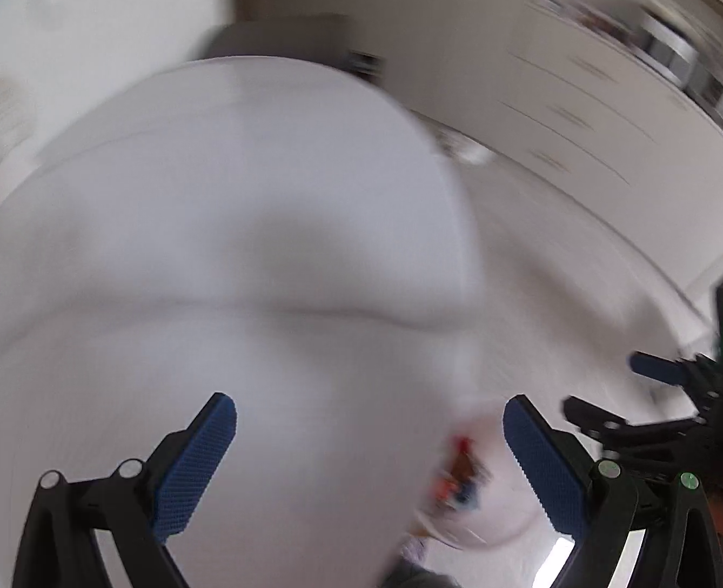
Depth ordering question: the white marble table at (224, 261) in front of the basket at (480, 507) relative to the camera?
yes
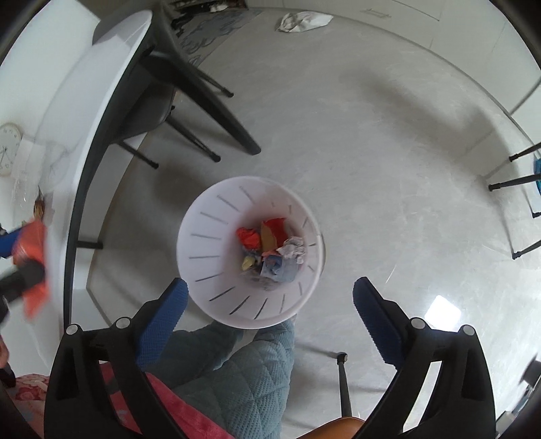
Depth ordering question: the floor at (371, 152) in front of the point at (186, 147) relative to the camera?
yes
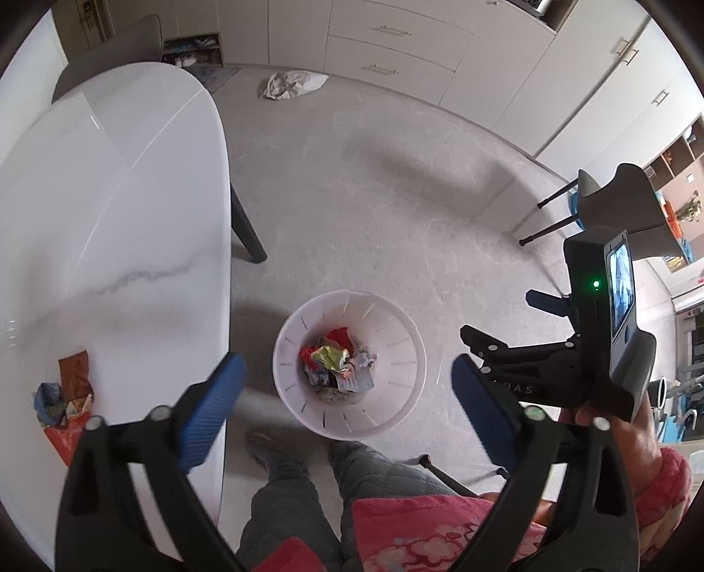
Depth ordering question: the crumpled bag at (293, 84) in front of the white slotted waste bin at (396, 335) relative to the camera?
no
